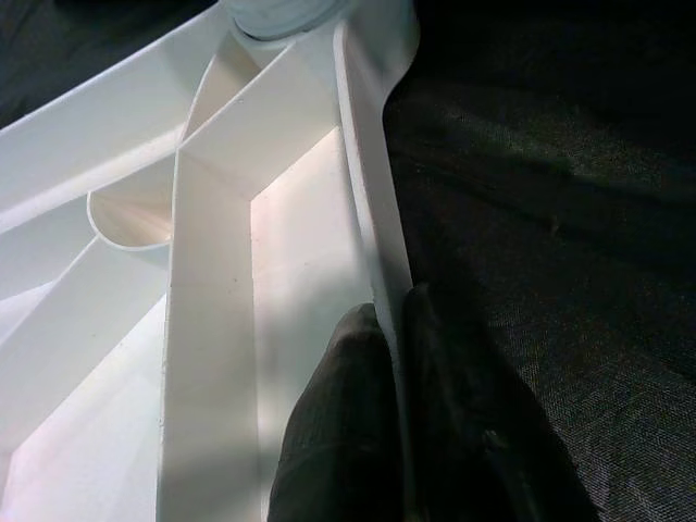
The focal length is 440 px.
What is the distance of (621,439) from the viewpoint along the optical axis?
85mm

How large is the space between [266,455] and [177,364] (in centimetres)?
3.3

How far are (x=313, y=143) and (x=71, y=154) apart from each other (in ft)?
0.432

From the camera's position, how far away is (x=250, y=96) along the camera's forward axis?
0.439ft

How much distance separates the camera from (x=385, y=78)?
126 millimetres

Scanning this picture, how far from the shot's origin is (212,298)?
0.419 feet

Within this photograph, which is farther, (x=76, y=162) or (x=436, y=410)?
(x=76, y=162)

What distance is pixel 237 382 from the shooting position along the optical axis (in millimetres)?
121

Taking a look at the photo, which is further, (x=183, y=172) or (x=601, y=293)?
(x=183, y=172)

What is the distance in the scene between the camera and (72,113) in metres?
0.191

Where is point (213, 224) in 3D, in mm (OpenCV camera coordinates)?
(-44, -12, 141)

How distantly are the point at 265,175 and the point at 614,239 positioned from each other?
11.0 cm

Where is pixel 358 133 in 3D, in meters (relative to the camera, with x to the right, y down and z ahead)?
(0.002, -0.029, 0.099)

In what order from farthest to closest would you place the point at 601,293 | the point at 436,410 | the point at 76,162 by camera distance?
the point at 76,162
the point at 601,293
the point at 436,410

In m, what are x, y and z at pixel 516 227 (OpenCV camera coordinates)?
(0.041, -0.009, 0.109)

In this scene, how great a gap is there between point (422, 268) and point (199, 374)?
64 mm

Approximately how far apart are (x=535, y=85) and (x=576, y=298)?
0.203 ft

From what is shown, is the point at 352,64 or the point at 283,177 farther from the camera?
the point at 283,177

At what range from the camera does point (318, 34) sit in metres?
0.123

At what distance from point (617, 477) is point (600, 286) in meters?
0.038

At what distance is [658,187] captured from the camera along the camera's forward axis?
9.9cm

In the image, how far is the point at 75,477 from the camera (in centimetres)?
15.8

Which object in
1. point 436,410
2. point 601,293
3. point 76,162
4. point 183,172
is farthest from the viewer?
point 76,162
